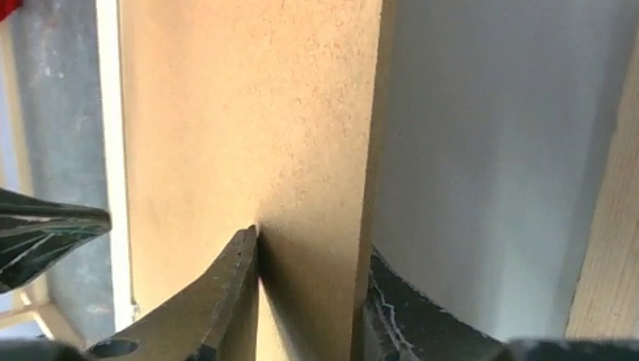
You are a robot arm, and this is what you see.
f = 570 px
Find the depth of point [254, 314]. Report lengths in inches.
5 inches

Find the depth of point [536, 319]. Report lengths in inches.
6 inches

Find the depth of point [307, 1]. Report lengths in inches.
4 inches

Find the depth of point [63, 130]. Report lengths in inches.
21 inches

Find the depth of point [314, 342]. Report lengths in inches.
5 inches

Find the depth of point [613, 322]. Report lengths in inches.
6 inches

